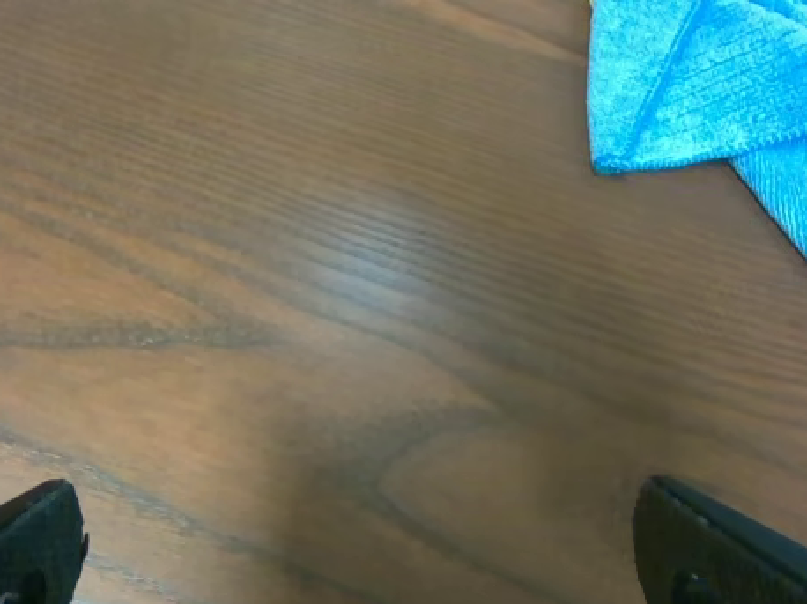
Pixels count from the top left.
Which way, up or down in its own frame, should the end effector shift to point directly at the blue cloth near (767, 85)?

Up.

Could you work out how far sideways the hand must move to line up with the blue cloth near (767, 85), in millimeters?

178 millimeters to the right.

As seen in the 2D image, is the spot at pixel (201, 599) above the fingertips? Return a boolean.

False.

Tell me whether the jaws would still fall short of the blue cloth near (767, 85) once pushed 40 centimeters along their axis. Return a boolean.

False

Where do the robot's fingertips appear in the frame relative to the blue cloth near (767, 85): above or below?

Below.

